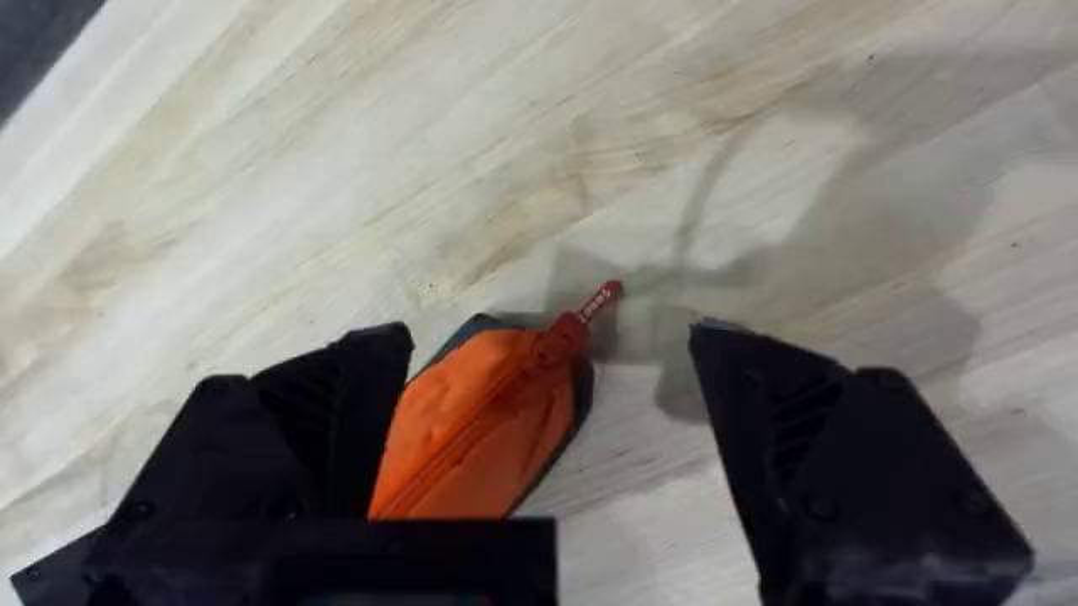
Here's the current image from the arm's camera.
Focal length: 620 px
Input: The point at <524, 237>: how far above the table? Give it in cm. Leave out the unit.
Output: 0.0
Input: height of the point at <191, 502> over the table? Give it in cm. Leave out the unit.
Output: 23.7
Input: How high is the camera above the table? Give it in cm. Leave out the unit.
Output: 29.5
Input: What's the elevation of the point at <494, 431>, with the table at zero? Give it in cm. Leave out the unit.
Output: 6.5
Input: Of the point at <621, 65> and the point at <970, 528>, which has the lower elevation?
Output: point at <621, 65>
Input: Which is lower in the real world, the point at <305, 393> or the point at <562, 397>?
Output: point at <562, 397>
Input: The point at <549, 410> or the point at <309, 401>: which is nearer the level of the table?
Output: point at <549, 410>
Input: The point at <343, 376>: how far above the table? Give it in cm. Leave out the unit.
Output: 20.0
